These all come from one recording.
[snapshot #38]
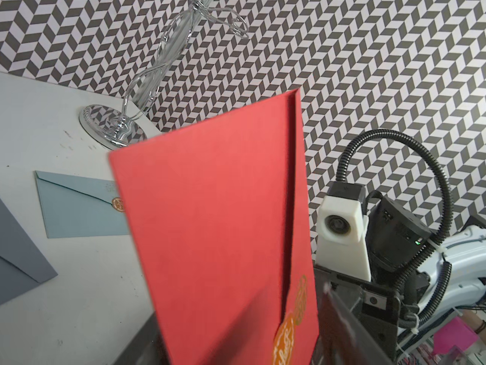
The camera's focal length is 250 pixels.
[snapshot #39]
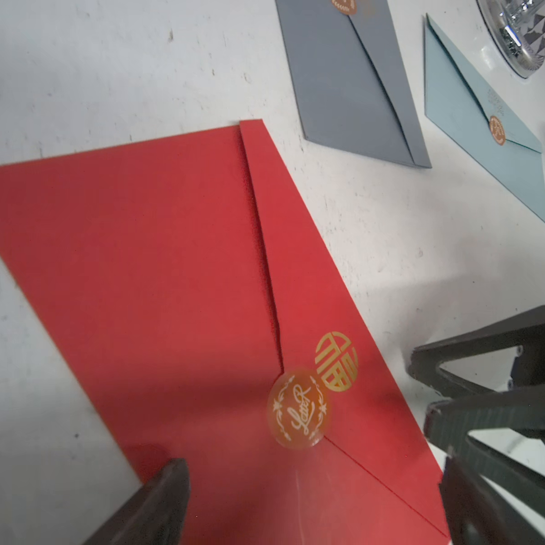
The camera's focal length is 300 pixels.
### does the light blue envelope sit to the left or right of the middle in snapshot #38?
left

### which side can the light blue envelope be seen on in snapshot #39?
right

